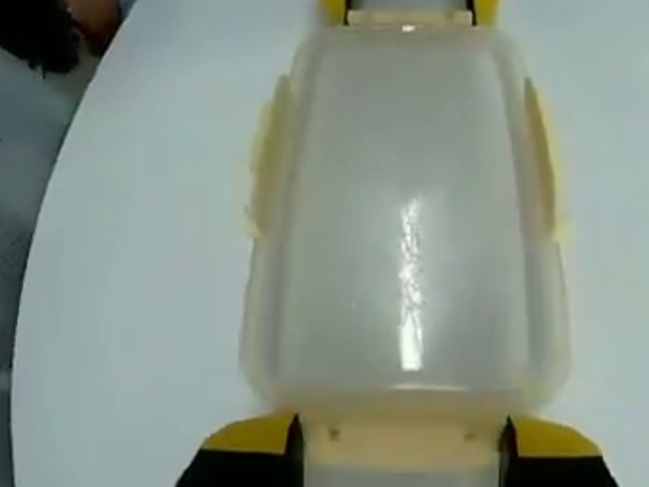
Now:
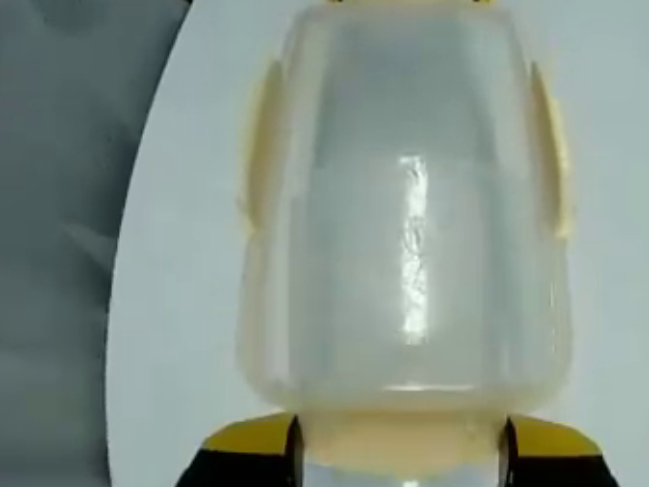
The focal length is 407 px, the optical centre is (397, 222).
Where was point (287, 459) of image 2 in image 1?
on the gripper
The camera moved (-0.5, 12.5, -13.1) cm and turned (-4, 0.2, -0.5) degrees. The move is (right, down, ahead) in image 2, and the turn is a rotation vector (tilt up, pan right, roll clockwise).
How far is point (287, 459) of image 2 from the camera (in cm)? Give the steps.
In image 1: it moves with the camera, so can't triangulate
Depth ≈ 8.1 cm
